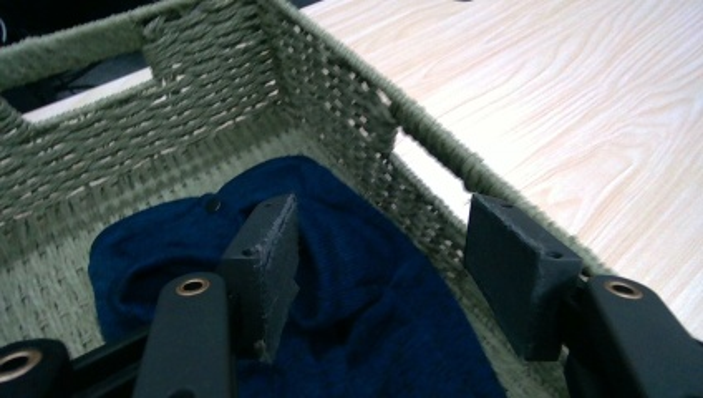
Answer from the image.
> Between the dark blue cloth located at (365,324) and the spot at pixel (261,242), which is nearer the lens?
The spot at pixel (261,242).
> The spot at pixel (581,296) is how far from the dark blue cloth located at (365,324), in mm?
~143 mm.
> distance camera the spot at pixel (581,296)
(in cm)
~6.9 cm.
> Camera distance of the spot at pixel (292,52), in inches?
~9.6 in.
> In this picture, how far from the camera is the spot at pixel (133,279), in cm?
~17.6 cm.
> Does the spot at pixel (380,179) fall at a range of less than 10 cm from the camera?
No.
